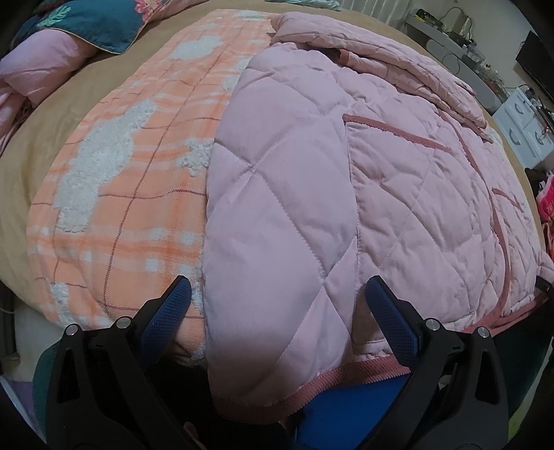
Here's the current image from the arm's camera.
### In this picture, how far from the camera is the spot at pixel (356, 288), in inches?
4.2 in

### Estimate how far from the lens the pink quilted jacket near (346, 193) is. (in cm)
11.4 cm

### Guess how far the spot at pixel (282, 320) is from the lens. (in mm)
79 mm

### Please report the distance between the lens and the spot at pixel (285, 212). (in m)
0.096 m

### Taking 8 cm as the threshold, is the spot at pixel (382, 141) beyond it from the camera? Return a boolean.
True

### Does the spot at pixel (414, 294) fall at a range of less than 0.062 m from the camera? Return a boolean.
False

